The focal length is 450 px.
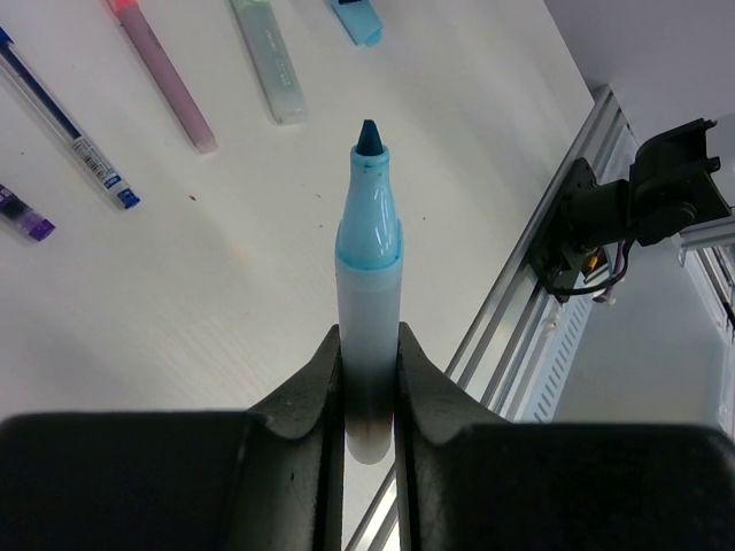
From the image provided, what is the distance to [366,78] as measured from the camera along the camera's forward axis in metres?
0.34

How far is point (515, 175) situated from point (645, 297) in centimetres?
30.8

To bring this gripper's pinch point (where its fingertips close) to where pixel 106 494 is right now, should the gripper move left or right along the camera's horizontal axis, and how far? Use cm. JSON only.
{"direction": "left", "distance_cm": 1.7}

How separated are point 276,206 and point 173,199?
0.06 metres

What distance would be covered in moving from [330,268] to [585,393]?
32.9 centimetres

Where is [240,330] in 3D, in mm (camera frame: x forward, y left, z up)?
(247, 73, -29)

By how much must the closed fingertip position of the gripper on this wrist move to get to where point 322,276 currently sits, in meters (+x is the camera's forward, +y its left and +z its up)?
(0.138, 0.031, 0.019)

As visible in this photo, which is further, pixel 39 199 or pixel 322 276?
pixel 322 276

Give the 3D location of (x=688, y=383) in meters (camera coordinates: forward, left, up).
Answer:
(0.655, -0.463, -0.158)

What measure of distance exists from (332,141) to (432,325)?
153 millimetres

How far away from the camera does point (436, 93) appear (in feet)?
1.30

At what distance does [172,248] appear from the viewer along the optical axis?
0.761ft

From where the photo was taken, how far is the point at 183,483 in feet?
0.10

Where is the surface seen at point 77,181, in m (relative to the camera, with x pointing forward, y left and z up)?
(0.209, 0.139, 0.045)

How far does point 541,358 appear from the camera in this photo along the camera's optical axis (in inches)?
16.70

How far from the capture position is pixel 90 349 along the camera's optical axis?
20.1cm

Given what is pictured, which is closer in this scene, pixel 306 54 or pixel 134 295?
pixel 134 295

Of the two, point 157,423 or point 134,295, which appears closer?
point 157,423

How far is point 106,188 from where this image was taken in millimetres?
216

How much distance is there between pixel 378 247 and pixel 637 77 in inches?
28.85

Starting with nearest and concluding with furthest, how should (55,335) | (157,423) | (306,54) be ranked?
1. (157,423)
2. (55,335)
3. (306,54)

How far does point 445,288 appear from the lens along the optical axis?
1.179ft

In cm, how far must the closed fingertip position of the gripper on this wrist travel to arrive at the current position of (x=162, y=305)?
12.8

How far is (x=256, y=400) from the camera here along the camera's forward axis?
246 millimetres

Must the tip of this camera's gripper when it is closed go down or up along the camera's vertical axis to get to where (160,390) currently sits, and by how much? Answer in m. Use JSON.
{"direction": "down", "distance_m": 0.037}

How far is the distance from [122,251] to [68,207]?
0.098 ft

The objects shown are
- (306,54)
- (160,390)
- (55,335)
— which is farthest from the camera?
(306,54)
